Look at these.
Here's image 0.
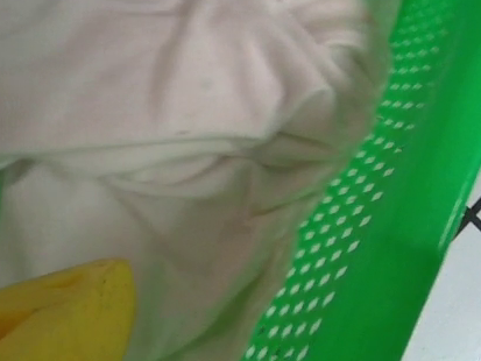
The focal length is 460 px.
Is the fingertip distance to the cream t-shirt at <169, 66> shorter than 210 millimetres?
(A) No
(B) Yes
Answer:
(B) Yes
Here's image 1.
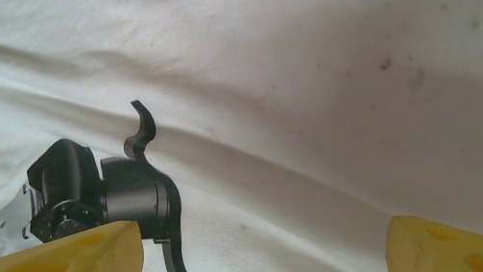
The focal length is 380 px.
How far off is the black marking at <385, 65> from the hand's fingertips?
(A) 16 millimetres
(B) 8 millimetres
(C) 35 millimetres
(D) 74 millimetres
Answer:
(D) 74 millimetres
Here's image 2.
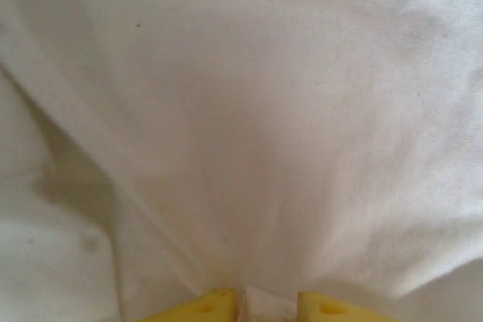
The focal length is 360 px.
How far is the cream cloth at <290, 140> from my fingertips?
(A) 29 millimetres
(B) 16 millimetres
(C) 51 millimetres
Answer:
(C) 51 millimetres
